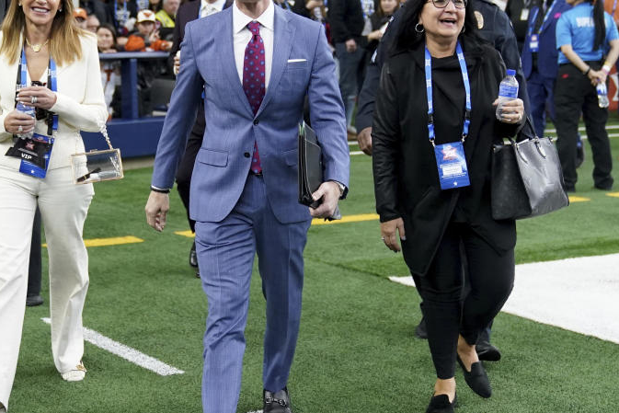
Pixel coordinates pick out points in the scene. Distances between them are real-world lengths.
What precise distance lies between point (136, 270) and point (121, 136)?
5.19 meters

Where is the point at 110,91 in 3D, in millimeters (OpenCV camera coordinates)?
(-2178, -1260, 13051)

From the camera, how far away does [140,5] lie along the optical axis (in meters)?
20.8

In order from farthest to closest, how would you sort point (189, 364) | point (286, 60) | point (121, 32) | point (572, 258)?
point (121, 32)
point (572, 258)
point (189, 364)
point (286, 60)

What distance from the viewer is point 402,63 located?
489 cm

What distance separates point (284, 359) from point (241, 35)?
1.31 meters

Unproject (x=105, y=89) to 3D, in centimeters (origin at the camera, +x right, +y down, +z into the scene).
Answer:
(-223, -128, 1300)

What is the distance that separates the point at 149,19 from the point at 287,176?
11351mm

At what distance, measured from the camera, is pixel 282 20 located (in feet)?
14.9

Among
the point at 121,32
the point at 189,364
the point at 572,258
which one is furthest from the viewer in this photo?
the point at 121,32

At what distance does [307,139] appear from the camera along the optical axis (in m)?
4.39

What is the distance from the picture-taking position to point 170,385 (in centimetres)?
537

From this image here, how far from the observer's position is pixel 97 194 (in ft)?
36.7

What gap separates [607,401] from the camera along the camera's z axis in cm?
519

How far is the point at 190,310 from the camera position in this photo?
6807 millimetres

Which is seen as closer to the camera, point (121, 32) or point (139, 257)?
point (139, 257)

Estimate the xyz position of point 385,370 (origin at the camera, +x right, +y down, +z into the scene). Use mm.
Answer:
(360, 773, 5680)

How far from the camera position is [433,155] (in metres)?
4.85

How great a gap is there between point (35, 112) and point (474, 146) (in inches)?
73.5

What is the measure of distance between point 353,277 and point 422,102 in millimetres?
3043

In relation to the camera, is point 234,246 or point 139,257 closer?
point 234,246

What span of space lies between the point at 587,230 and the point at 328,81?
5.40 m
